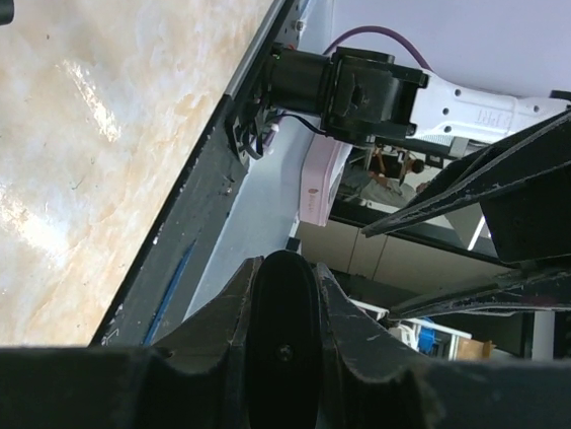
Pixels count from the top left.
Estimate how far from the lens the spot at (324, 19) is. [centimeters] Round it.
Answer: Approx. 69 centimeters
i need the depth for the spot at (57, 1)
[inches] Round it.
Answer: Approx. 7 inches
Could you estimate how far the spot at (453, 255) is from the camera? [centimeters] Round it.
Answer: Approx. 460 centimeters
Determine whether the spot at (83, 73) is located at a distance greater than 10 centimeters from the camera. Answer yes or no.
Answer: Yes
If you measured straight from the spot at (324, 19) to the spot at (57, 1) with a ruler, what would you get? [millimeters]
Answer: Approx. 578 millimeters
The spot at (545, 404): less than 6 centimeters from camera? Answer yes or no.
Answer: Yes
